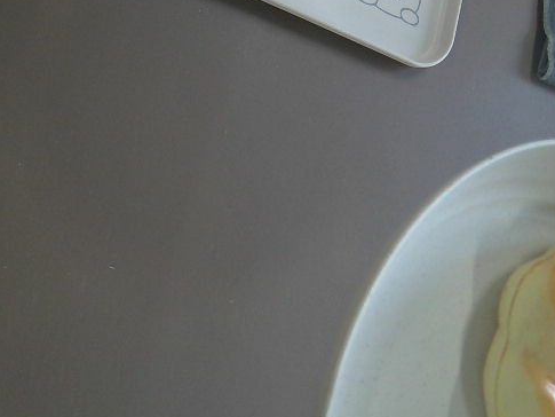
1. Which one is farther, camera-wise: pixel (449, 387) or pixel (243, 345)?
pixel (243, 345)
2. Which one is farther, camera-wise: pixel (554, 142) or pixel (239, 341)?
pixel (239, 341)
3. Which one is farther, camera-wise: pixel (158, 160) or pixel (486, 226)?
pixel (158, 160)
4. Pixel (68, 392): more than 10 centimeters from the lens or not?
yes
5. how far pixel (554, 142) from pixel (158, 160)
23.5 centimeters
